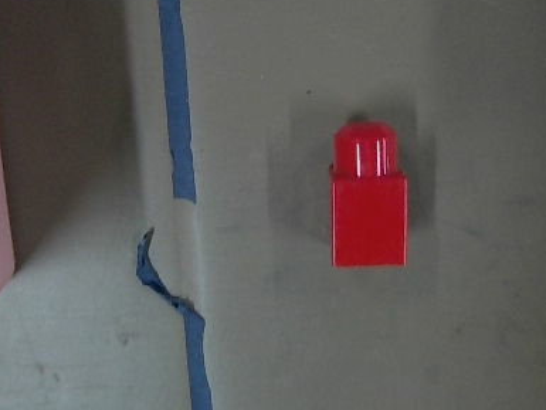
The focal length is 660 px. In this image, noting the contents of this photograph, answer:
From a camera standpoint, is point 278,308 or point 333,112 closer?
point 333,112

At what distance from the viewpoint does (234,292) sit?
1.016ft

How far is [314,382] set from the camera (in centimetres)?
31.9

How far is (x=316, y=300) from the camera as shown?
12.17 inches

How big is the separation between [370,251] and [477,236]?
60 millimetres

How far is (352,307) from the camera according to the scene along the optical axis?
30.9cm

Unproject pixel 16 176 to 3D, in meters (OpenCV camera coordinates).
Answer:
(-0.116, -0.013, 0.300)

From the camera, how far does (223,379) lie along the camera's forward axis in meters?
0.321

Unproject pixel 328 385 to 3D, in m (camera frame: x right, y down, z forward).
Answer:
(0.027, 0.087, 0.319)

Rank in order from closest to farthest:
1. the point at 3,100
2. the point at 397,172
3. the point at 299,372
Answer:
the point at 397,172
the point at 3,100
the point at 299,372

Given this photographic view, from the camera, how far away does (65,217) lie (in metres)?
0.304

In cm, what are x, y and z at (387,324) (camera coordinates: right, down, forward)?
(5.4, 5.6, 31.1)

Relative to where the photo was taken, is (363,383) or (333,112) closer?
(333,112)

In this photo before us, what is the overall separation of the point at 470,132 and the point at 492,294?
77mm

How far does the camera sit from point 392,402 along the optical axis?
0.320 meters

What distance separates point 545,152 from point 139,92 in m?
0.180

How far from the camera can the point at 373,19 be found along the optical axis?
0.278 metres

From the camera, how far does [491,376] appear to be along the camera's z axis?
31.5cm

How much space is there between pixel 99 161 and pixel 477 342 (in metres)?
0.194

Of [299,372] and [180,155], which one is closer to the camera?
[180,155]

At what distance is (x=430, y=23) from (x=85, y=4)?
0.146 meters

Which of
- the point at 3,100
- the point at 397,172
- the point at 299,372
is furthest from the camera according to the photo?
the point at 299,372

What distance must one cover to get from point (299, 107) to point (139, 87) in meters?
0.070
